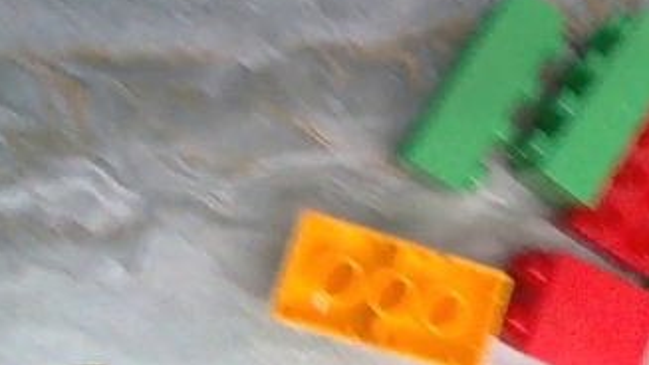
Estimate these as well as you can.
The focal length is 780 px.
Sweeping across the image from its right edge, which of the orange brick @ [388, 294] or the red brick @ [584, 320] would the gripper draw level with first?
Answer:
the red brick
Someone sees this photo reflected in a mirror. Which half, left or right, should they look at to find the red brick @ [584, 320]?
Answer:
left
